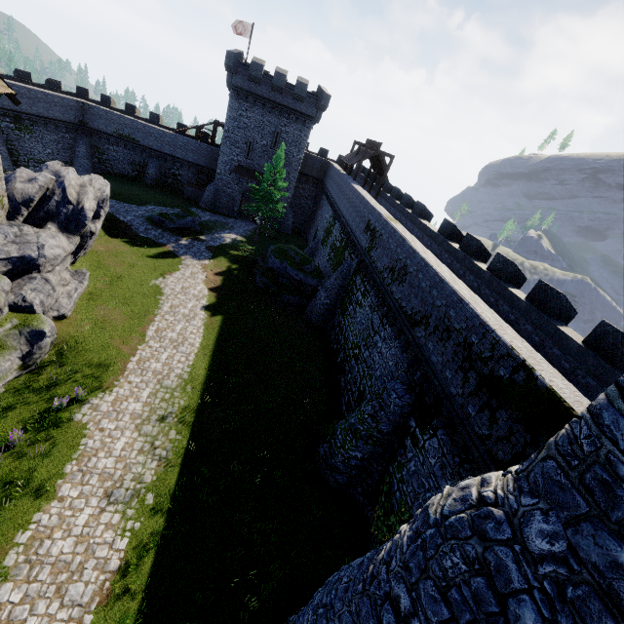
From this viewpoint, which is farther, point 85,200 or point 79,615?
point 85,200

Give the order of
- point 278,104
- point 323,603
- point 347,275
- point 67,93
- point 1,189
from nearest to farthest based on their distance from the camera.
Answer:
point 323,603 < point 1,189 < point 347,275 < point 278,104 < point 67,93

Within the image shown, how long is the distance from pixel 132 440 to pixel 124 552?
13.6 ft

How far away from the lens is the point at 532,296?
12844 millimetres

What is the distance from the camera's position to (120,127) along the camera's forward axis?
38.8 m

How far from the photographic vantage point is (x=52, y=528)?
9.88 metres

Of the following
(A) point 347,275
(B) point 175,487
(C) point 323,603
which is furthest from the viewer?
(A) point 347,275

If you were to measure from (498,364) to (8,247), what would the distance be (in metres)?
20.5

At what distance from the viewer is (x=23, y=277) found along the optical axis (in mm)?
14609

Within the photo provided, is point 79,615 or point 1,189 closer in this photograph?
point 79,615

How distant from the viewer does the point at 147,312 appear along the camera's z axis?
65.2ft

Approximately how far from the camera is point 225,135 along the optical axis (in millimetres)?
37469

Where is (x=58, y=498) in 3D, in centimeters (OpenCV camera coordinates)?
(-859, 632, 1055)

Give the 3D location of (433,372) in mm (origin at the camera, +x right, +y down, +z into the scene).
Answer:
(4328, 2173, 11125)

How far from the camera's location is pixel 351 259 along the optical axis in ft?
80.1

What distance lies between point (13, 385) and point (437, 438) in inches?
675

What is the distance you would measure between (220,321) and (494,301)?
16718 millimetres

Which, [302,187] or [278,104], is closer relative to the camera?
[278,104]

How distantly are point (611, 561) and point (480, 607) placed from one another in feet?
6.19

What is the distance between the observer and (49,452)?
38.0 feet

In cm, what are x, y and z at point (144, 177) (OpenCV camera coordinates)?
(-2226, -1785, 4153)

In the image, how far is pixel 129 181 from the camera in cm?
3994

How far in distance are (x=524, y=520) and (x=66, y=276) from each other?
22.0 metres
